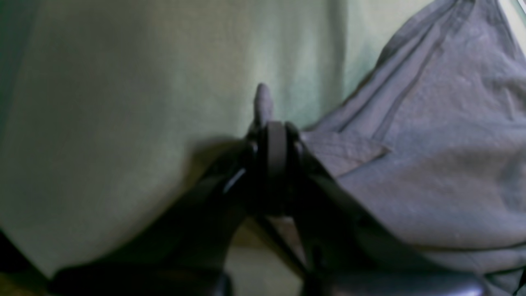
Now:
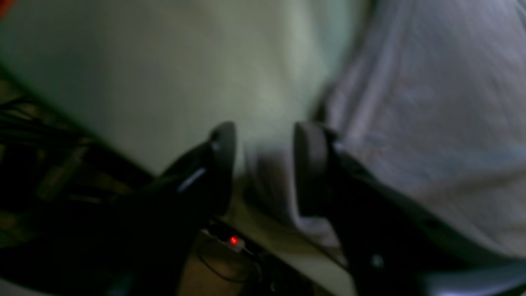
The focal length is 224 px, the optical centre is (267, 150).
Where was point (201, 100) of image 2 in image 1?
[114, 172]
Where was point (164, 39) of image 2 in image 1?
[79, 88]
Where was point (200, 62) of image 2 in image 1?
[123, 123]
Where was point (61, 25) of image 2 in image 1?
out of view
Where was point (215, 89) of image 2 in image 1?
[136, 160]
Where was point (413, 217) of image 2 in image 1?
on the gripper
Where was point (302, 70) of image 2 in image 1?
hidden
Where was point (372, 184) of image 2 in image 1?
on the gripper
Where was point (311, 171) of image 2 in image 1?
on the gripper
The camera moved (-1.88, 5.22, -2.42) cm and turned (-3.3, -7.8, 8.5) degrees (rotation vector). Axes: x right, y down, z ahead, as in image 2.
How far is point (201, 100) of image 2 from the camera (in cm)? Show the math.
Same point in image 1: (114, 172)
Lens distortion: small
With the camera's turn undone = (114, 172) rotated by (3.3, 7.8, -8.5) degrees = (159, 176)
Shift in y = 176 - 100 = 76 px
Pixels from centre = 176 - 150 = 26 px
Depth = (focal length * move down - pixels from centre * move ahead) / shift = (224 * 5.22 - 26 * (-2.42)) / 76 = (1169.28 - (-62.92)) / 76 = 1232.2 / 76 = 16.2 cm
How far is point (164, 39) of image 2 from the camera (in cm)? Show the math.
Same point in image 1: (79, 88)
Lens distortion: small
With the camera's turn undone = (79, 88) rotated by (3.3, 7.8, -8.5) degrees = (117, 105)
Shift in y = 105 - 39 = 66 px
Pixels from centre = 105 - 150 = -45 px
Depth = (focal length * move down - pixels from centre * move ahead) / shift = (224 * 5.22 - (-45) * (-2.42)) / 66 = (1169.28 - 108.9) / 66 = 1060.38 / 66 = 16.1 cm
